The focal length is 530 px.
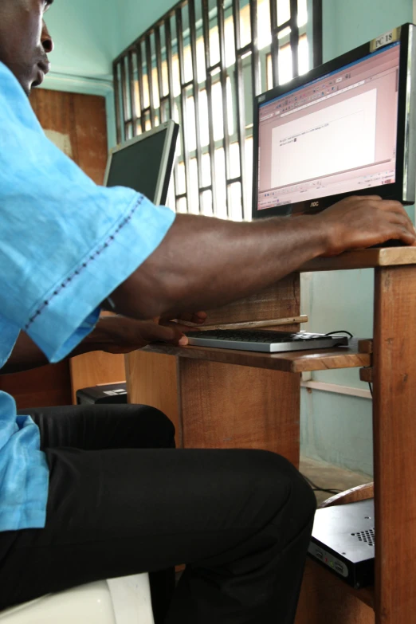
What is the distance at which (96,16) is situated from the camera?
389cm

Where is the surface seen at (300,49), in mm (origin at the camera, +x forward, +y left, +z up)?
(2387, -413, 1179)

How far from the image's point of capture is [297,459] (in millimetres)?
1529

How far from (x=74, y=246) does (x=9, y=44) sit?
0.38 m

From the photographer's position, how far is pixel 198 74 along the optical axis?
3.09 meters

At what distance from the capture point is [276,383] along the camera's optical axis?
1.45 metres

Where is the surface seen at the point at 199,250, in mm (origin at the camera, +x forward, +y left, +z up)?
(638, 10, 74)

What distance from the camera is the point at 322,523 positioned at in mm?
1138

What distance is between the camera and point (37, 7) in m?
0.74

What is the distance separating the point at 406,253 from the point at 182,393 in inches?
26.2

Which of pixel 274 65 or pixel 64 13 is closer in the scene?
pixel 274 65

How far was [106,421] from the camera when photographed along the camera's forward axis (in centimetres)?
112

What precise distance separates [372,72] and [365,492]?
3.19 ft

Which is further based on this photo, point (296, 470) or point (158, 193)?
point (158, 193)

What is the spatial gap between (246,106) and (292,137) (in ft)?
5.10

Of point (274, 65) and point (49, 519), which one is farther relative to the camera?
point (274, 65)

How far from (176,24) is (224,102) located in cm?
75

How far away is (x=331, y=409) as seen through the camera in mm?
2273

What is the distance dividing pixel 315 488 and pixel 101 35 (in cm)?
353

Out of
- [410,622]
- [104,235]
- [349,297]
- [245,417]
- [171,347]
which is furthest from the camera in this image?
[349,297]

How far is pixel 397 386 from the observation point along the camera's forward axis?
2.81 feet

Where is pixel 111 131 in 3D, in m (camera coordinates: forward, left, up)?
(4.23, 0.77, 1.43)

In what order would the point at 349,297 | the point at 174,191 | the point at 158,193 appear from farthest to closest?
the point at 174,191, the point at 349,297, the point at 158,193
